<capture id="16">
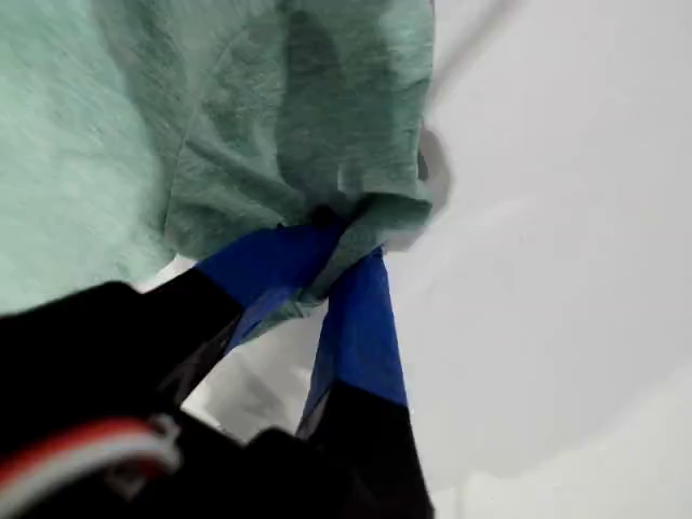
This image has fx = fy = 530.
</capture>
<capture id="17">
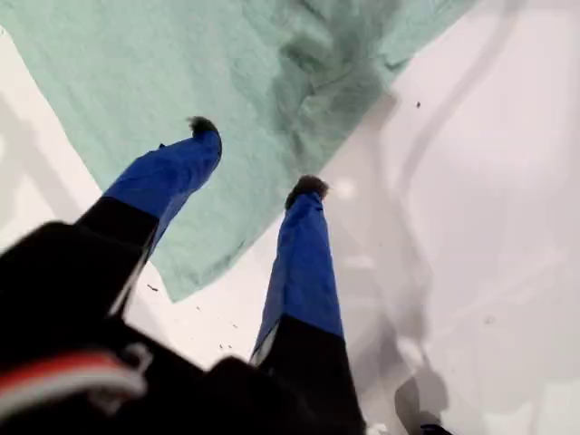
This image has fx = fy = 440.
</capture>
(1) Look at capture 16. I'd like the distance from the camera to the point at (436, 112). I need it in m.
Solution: 0.161 meters
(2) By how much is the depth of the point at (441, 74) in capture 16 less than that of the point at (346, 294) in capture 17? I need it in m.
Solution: 0.134 meters
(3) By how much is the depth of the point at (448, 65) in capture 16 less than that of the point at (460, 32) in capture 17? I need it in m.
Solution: 0.046 meters
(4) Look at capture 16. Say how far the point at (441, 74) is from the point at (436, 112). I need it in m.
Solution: 0.011 meters
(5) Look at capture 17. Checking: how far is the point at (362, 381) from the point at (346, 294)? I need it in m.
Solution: 0.071 meters
